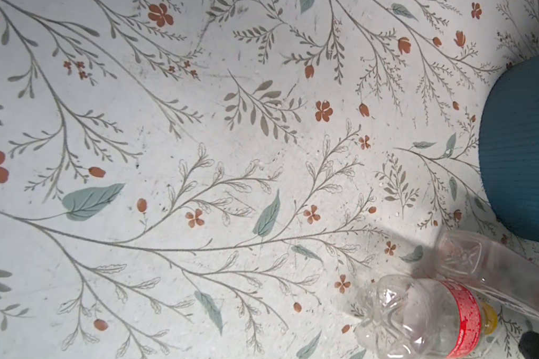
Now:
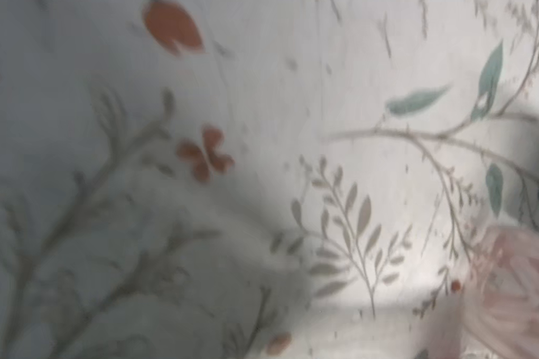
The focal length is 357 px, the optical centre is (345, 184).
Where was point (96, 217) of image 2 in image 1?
[339, 149]
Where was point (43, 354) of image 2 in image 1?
[321, 180]
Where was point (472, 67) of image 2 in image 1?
[444, 138]
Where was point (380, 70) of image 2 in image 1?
[412, 132]
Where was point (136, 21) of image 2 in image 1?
[357, 107]
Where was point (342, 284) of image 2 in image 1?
[393, 199]
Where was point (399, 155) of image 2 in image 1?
[416, 161]
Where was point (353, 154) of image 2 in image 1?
[401, 155]
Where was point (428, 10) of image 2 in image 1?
[428, 117]
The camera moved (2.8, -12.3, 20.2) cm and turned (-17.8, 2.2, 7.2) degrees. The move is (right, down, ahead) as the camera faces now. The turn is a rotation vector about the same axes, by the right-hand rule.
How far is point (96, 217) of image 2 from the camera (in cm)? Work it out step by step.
In image 1: (339, 149)
Lens distortion: small
With the camera's turn undone = (339, 149) rotated by (17.8, -2.2, -7.2) degrees = (312, 32)
Disparity in x = 312 − 96 = 216 px
Pixels from centre = 312 − 345 = -33 px
Depth = (focal length × move right − pixels from centre × move ahead) / disparity = (357 × 2.8 − (-33) × 20.2) / 216 = (999.6 − (-666.6)) / 216 = 1666.2 / 216 = 7.7 cm
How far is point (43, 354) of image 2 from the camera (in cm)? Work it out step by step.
In image 1: (321, 180)
Lens distortion: small, but non-square pixels can throw off triangulation
Depth by eye ≈ 7.5 cm
